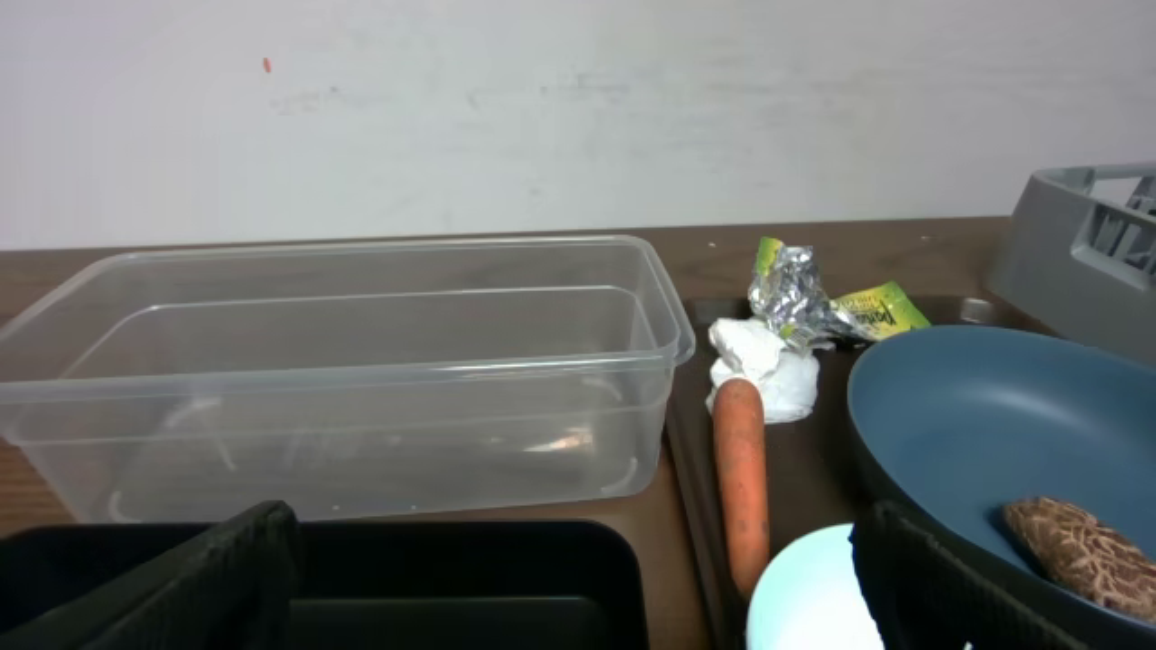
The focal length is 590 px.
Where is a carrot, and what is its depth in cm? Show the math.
Position in the image: (741, 445)
Edges: (719, 490), (766, 487)
Span in pixels = sqrt((766 - 719)^2 + (490 - 487)^2) = 47 px
Physical span: about 2.3 cm
Distance from the camera = focal length * physical span / span in pixels = 590 * 2.3 / 47 = 28.9 cm
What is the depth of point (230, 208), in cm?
56.8
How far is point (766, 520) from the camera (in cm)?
27.9
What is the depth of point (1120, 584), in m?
0.241
